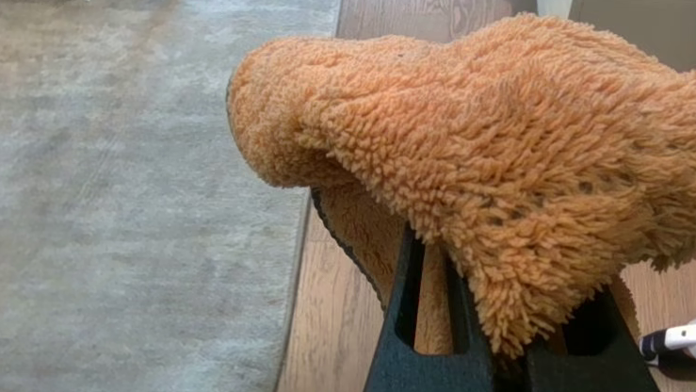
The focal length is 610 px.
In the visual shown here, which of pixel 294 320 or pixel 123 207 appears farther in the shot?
pixel 123 207

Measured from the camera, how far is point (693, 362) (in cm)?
96.1

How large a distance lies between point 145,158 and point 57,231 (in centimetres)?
22.0

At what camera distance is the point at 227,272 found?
120.2cm

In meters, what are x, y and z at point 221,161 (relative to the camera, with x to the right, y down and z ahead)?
(-0.268, -0.073, 1.329)

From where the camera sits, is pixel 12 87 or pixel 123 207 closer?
pixel 123 207

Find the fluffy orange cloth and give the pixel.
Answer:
[518, 147]

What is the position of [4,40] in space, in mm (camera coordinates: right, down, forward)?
(-829, -378, 1568)

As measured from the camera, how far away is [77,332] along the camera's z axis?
117.9 centimetres

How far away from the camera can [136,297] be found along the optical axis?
1198 millimetres

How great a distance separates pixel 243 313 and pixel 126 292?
232 millimetres

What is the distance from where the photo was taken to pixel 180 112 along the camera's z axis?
4.616 ft

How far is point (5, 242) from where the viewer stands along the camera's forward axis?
50.81 inches

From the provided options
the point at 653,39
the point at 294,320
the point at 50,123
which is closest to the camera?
the point at 653,39

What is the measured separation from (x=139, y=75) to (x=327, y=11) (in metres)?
0.468

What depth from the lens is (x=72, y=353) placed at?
1159 millimetres

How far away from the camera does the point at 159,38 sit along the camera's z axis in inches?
60.03

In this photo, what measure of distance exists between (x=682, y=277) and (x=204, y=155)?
3.331 ft
